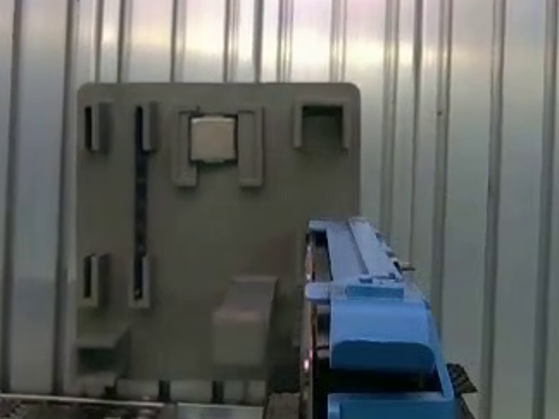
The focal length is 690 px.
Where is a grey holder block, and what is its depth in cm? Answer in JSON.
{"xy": [219, 226], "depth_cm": 50.0}
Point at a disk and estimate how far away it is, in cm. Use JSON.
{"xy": [364, 357], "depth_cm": 11.7}
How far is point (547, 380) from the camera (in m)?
0.507
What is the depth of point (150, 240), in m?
0.500
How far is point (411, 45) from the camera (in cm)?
51.2
